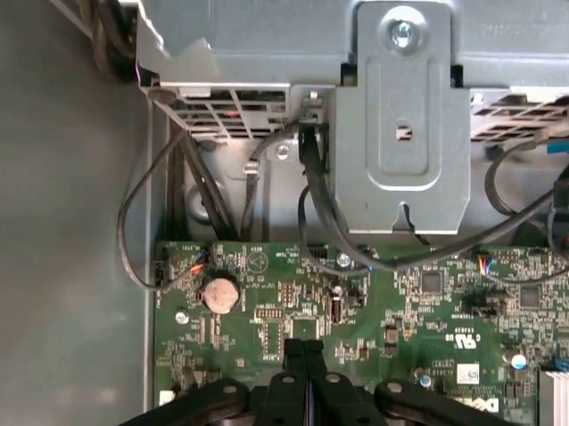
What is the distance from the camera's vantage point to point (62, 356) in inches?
4.96

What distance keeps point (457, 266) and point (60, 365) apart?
0.20 metres

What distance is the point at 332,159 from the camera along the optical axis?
0.13 meters

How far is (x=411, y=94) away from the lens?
0.418 feet

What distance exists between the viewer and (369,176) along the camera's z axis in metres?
0.13

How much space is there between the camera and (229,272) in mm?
208

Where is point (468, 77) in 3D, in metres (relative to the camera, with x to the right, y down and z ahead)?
(0.068, -0.050, 0.130)

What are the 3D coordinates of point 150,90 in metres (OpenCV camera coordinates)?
(-0.052, -0.047, 0.136)

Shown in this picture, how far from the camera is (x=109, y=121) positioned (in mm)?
158

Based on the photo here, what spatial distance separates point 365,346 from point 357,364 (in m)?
0.01

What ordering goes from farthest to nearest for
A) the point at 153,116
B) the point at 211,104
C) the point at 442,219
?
the point at 153,116 → the point at 211,104 → the point at 442,219

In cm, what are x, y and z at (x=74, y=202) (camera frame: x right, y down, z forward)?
(-8.0, -0.4, 13.3)

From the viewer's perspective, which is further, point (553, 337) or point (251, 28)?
point (553, 337)

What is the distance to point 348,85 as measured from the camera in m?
0.13

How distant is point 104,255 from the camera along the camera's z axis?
15.5 centimetres

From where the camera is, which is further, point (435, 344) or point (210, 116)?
point (435, 344)

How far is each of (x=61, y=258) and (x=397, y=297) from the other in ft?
0.56

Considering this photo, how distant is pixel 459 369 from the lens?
205 millimetres

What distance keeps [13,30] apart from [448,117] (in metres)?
0.14

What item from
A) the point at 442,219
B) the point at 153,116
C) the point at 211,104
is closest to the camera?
the point at 442,219

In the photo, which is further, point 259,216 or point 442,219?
point 259,216

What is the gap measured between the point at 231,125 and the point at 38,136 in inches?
3.64
